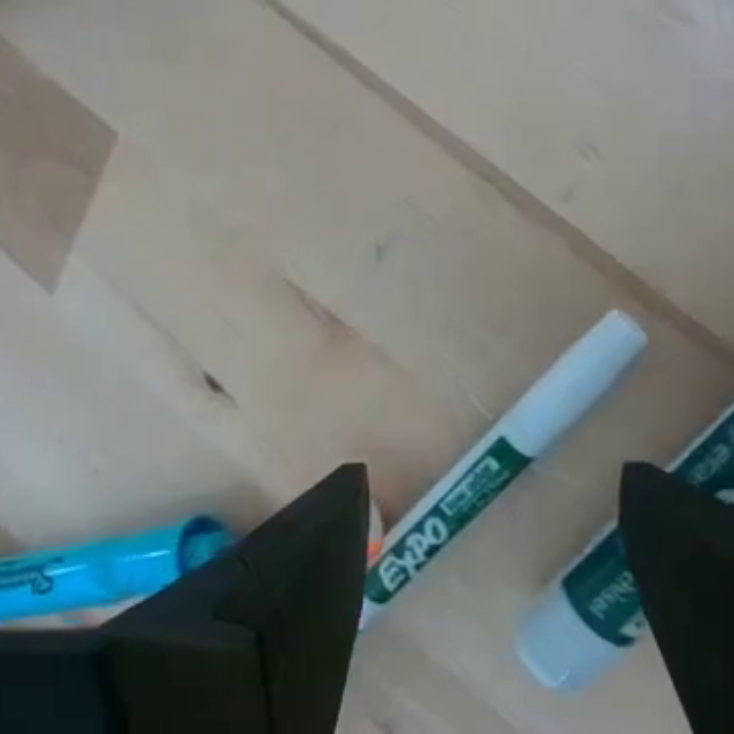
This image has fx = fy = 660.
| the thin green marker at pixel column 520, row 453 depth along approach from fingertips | 0.013 m |
